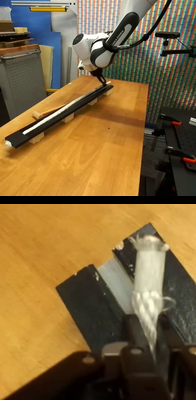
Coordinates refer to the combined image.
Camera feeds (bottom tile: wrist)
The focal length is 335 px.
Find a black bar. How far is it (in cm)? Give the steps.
Position in the image: (90, 307)
Edge pixels: (74, 321), (113, 297)
Apparent span = sqrt((113 - 74)^2 + (321 - 297)^2) = 46 px
Physical span ≈ 2.6 cm
Distance = focal length * physical span / apparent span = 335 * 2.6 / 46 = 18.9 cm
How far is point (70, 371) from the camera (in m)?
0.113
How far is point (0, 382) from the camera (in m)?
0.253
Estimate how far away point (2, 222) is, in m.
0.287
